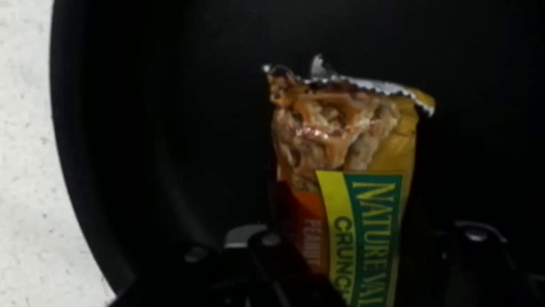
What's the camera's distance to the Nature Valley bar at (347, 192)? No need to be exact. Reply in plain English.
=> It's 15 centimetres away.
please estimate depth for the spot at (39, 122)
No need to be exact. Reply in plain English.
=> Roughly 22 centimetres from the viewpoint.
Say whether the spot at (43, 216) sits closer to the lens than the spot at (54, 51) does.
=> No.
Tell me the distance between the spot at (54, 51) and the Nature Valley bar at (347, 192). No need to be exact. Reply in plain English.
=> 10 centimetres
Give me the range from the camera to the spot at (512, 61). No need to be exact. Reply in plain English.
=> 20 centimetres, roughly.
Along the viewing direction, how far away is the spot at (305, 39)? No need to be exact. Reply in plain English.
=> I'd estimate 20 centimetres.
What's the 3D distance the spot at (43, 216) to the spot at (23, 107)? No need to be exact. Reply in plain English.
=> ~5 centimetres
